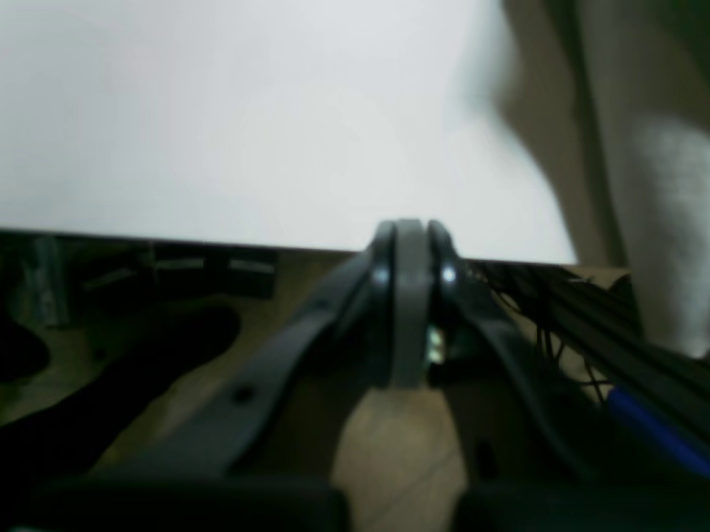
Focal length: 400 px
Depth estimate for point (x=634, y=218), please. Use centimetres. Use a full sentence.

Point (x=634, y=218) sits 10.7 cm from the camera.

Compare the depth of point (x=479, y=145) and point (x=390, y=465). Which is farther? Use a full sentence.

Looking at point (x=479, y=145) and point (x=390, y=465), the one further back is point (x=390, y=465).

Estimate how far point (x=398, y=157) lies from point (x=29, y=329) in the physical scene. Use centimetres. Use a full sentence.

The direct distance between point (x=29, y=329) and point (x=398, y=157) works out to 100.6 cm.

